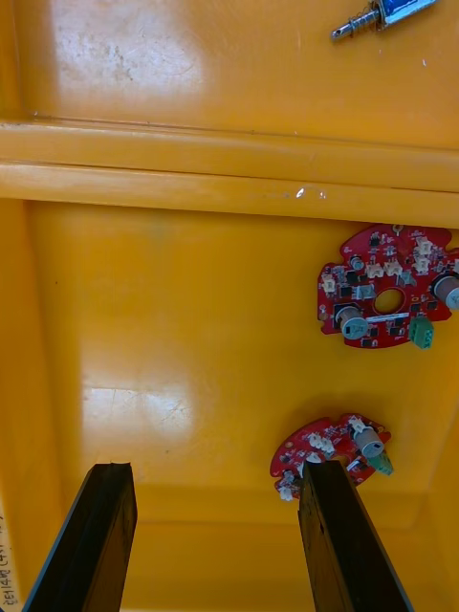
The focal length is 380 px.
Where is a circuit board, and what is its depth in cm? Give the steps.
Location: (411, 262)
Opposite edges: (318, 281), (433, 290)
Apparent size = sqrt((433 - 318)^2 + (290 - 281)^2) = 115 px
Real size ≈ 7.3 cm
Depth = focal length * real size / apparent size = 380 * 7.3 / 115 = 24.1 cm
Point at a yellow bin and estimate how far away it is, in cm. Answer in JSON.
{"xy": [160, 266], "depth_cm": 23.5}
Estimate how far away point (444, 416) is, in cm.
28.0
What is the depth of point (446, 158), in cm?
15.4
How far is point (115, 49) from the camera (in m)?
0.19
